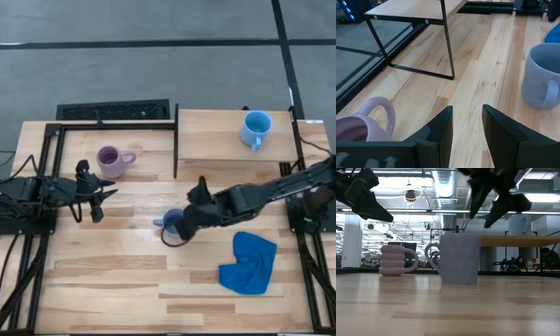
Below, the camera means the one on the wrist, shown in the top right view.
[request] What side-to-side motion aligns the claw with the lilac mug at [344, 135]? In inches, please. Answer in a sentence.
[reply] To line the gripper up with the lilac mug at [344, 135], it needs to move 6.1 inches to the left.
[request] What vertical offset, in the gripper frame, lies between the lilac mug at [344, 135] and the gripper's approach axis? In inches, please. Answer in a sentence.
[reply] In the end effector frame, the vertical misalignment between the approach axis and the lilac mug at [344, 135] is 2.9 inches down.
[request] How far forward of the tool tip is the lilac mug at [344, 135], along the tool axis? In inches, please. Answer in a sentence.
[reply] To be level with the lilac mug at [344, 135], the gripper must still advance 2.7 inches.
